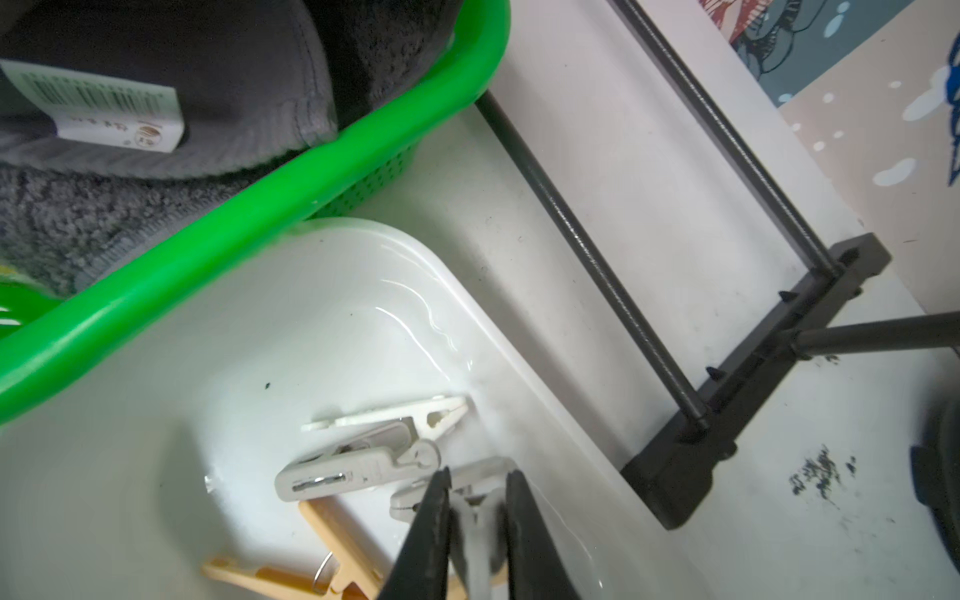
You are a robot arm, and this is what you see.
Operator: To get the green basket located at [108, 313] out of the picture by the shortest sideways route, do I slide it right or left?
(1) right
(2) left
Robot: 2
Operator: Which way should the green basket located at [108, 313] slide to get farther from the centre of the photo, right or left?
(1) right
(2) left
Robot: 2
